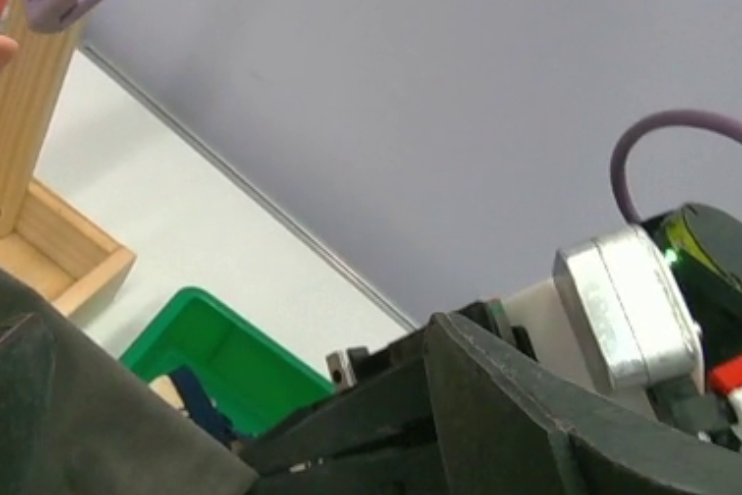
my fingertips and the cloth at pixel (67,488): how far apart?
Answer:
112 millimetres away.
